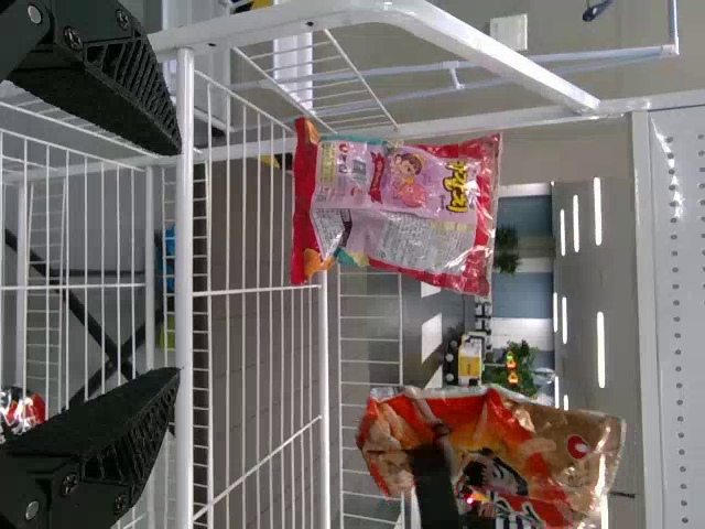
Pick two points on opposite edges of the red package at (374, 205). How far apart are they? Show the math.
Real size ≈ 21.4 cm
Edge pixels: (296, 201), (495, 213)
Apparent size = √((495 − 296)² + (213 − 201)²) = 199 px
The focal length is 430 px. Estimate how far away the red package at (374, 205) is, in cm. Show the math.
Depth = focal length × real size / apparent size = 430 × 21.4 / 199 = 46.2 cm
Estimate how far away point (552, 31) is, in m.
1.386
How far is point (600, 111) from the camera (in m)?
0.441
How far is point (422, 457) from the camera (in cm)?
33.0
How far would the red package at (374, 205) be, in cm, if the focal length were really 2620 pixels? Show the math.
Depth = focal length × real size / apparent size = 2620 × 21.4 / 199 = 281.7 cm
